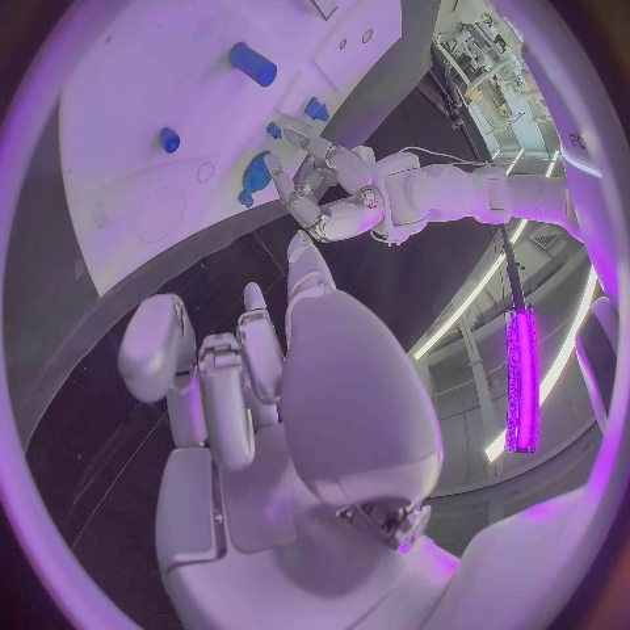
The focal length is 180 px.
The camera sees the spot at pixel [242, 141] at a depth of 16.7 centimetres.
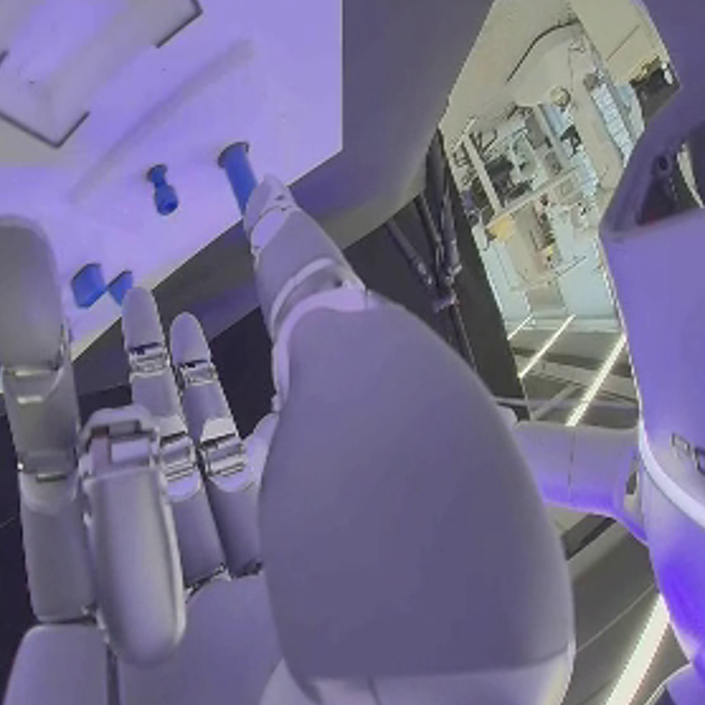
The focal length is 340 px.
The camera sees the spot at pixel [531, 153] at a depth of 287.1 centimetres.
